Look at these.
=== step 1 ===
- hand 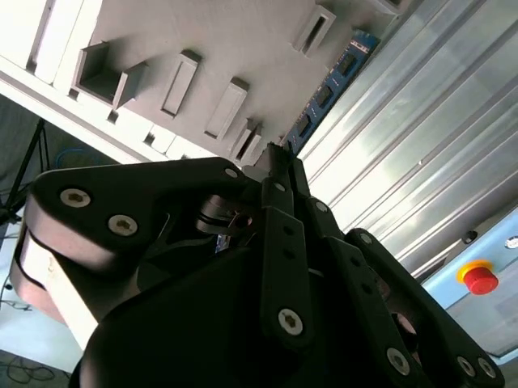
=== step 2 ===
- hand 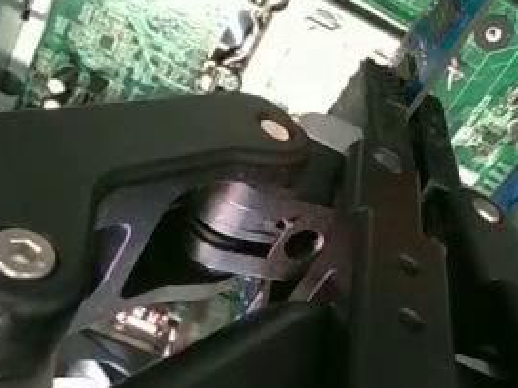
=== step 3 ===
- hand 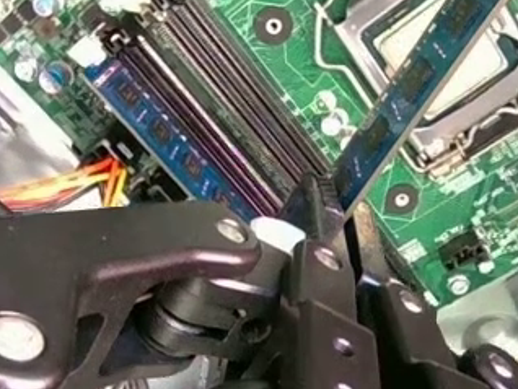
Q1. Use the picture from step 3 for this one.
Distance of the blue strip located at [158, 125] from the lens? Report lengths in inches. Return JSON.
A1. {"value_in": 8.1}

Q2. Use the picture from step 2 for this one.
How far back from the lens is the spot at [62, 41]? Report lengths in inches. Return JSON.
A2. {"value_in": 9.8}

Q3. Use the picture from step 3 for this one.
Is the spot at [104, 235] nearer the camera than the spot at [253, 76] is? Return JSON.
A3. {"value": true}

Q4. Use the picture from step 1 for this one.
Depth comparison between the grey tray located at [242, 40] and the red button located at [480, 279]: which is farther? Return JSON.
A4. {"value": "red button"}

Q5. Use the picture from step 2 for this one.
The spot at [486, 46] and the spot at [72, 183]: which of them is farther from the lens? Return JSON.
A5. {"value": "spot at [486, 46]"}

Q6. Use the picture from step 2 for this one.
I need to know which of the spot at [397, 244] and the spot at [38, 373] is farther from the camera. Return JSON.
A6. {"value": "spot at [397, 244]"}

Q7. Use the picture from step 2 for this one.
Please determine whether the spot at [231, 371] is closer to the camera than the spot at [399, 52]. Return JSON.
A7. {"value": true}

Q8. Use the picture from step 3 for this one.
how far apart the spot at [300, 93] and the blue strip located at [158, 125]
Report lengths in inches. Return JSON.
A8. {"value_in": 1.9}

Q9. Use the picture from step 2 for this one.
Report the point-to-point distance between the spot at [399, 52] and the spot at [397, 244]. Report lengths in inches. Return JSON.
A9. {"value_in": 3.4}

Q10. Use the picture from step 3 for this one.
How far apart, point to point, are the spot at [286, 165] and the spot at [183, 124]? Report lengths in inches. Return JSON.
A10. {"value_in": 1.5}

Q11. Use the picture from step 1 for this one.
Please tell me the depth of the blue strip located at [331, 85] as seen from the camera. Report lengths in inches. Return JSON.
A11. {"value_in": 6.0}

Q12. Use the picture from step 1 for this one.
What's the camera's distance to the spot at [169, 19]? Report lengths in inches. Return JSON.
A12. {"value_in": 10.1}

